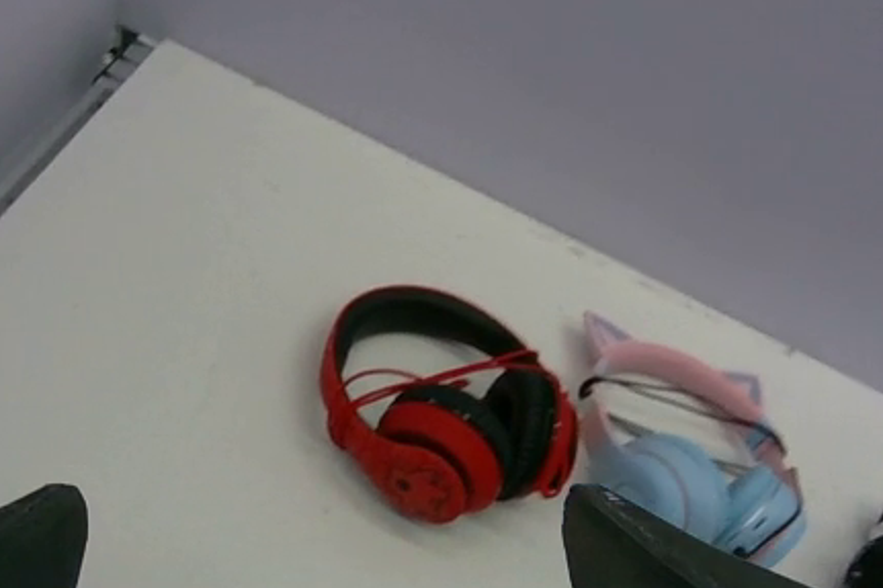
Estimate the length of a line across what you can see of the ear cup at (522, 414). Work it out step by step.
True size ≈ 7.3 cm
Edges: (515, 369), (534, 478)
Size in the image = sqrt((534 - 515)^2 + (478 - 369)^2) = 111 px
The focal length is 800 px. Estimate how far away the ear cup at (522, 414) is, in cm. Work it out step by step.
Depth = focal length * true size / size in the image = 800 * 7.3 / 111 = 52.6 cm
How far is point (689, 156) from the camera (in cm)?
64.9
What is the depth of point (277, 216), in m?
0.634
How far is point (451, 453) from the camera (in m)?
0.466
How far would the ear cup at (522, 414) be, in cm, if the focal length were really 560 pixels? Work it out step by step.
Depth = focal length * true size / size in the image = 560 * 7.3 / 111 = 36.8 cm
